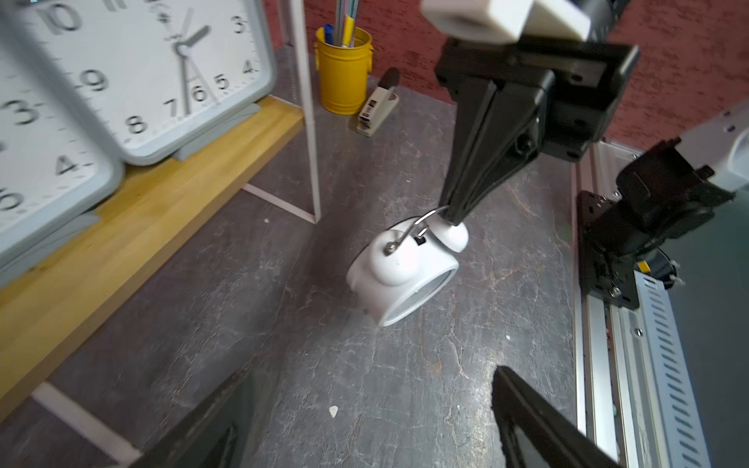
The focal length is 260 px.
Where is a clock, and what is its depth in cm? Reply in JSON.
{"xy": [165, 65], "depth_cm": 17.9}
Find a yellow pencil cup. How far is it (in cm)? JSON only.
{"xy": [344, 64], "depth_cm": 46.1}
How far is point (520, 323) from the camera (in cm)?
33.2
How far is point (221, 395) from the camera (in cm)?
7.9
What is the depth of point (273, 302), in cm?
31.2
